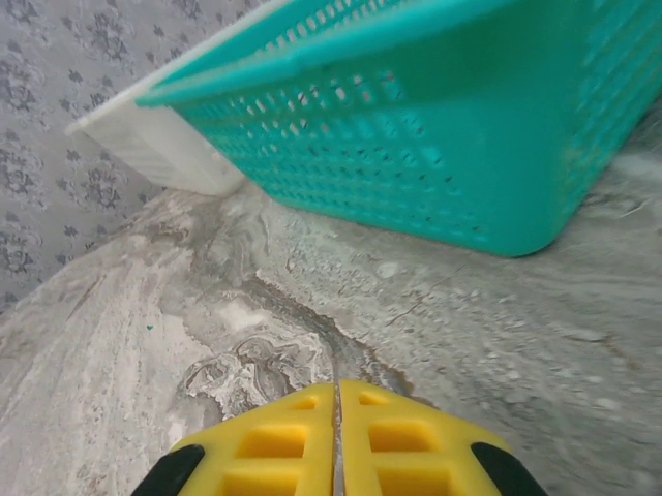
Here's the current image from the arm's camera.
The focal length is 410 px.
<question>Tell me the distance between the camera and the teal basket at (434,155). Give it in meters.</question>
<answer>Around 0.125 metres.</answer>
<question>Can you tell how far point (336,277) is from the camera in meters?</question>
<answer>Close to 0.200 metres.</answer>
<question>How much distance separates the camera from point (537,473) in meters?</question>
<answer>0.102 metres.</answer>
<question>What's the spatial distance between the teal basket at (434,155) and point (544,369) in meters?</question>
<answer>roughly 0.073 metres</answer>
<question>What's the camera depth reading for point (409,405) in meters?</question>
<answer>Roughly 0.077 metres.</answer>
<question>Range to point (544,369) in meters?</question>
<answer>Around 0.122 metres.</answer>
